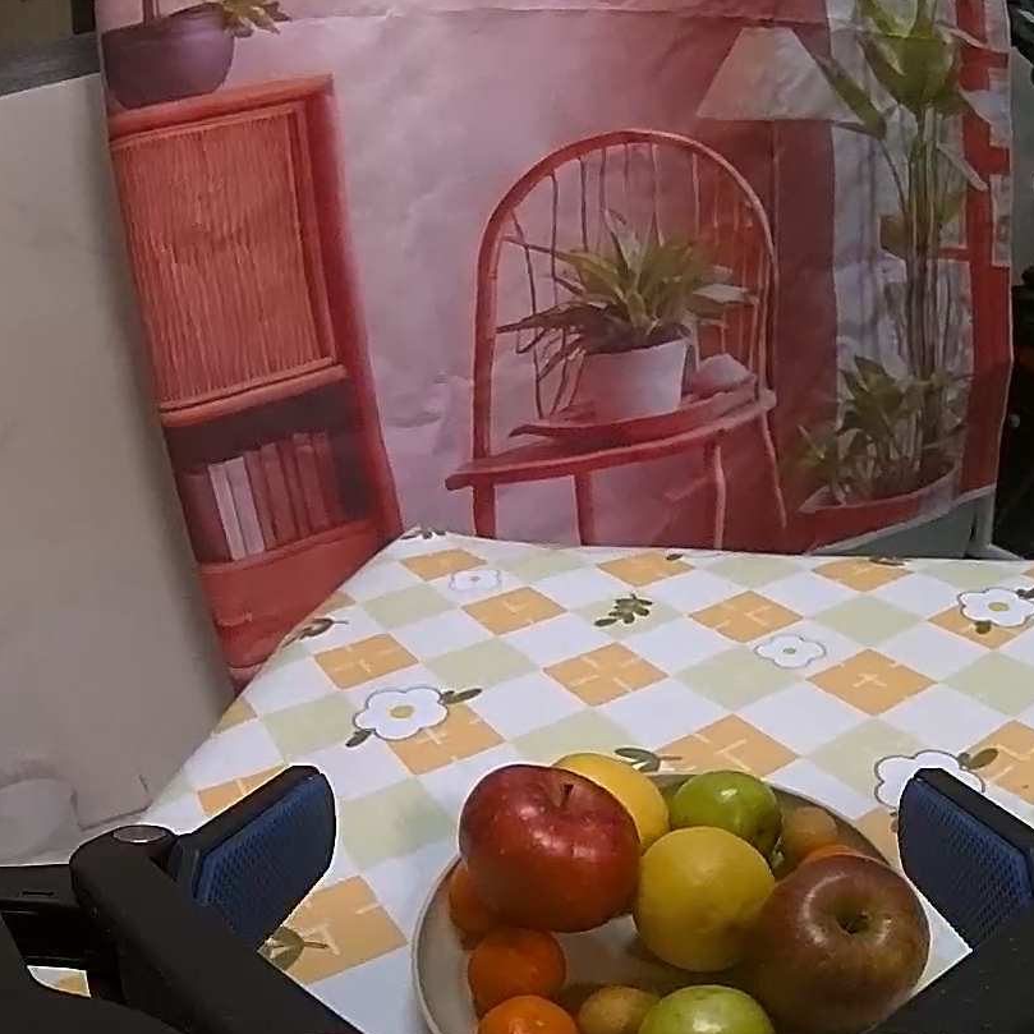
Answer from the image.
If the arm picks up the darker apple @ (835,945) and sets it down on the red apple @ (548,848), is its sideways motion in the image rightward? no
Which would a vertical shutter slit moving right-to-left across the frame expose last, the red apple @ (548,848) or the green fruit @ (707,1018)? the red apple
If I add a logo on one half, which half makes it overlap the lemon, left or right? right
